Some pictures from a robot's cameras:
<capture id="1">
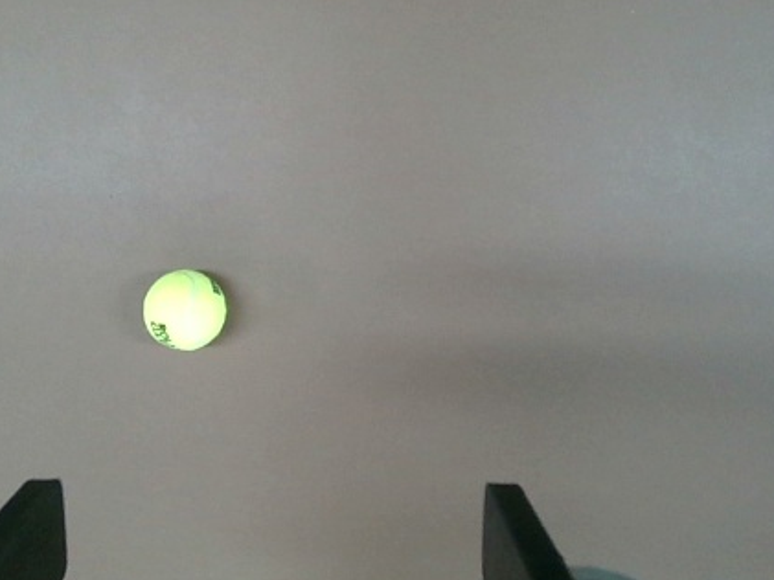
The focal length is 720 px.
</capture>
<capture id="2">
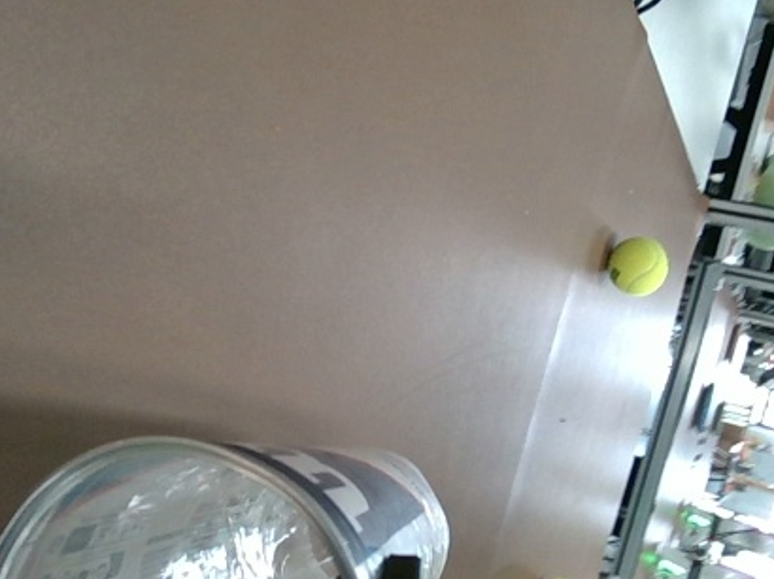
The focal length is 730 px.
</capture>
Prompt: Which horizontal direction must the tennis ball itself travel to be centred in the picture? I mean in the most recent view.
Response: left

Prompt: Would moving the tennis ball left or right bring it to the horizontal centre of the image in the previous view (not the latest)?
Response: right

